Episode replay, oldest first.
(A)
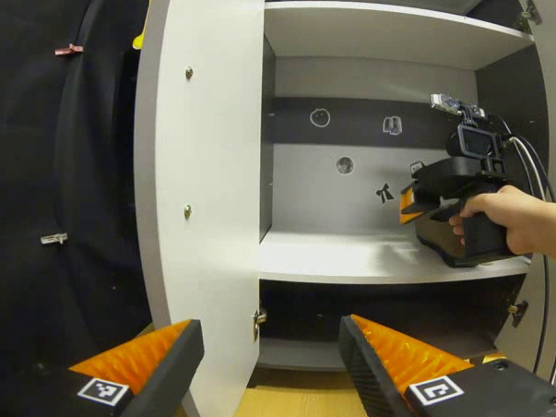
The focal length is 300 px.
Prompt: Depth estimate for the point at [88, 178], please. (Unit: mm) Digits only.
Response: 811

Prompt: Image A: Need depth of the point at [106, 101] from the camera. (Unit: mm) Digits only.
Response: 771

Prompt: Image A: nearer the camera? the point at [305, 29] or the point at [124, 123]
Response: point at [305, 29]

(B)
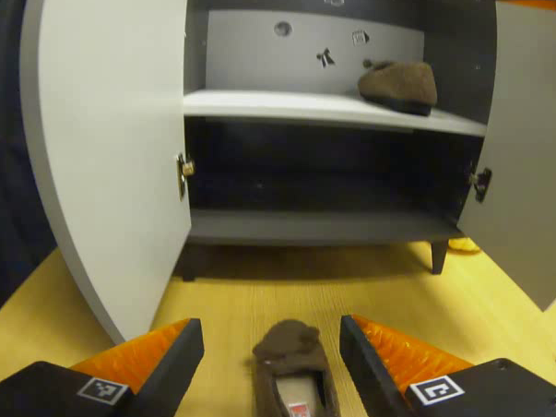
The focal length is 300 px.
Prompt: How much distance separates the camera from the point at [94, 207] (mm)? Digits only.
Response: 170

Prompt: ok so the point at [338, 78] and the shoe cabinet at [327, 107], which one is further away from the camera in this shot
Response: point at [338, 78]

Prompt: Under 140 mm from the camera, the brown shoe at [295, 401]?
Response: No

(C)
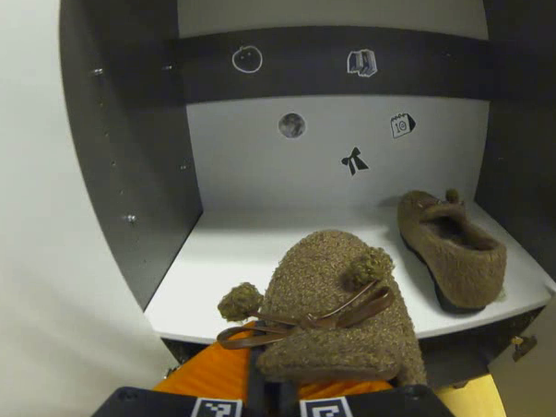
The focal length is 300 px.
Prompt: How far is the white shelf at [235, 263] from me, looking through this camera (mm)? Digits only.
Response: 369

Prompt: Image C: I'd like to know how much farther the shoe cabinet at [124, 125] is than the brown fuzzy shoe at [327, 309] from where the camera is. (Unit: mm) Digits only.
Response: 131

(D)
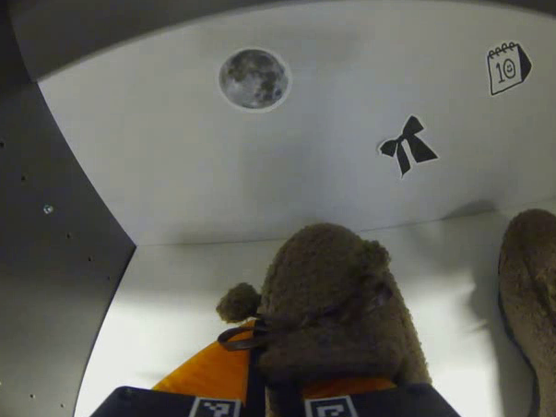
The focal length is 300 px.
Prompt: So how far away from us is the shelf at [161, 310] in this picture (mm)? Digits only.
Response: 219

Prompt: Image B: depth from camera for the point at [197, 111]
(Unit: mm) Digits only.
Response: 340

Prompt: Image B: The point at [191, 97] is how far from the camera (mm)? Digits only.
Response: 393

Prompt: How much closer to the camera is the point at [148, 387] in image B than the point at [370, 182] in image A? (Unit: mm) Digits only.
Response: 560

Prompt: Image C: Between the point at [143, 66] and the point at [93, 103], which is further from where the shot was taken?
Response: point at [143, 66]

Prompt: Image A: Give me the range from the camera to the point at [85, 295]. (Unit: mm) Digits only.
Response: 845

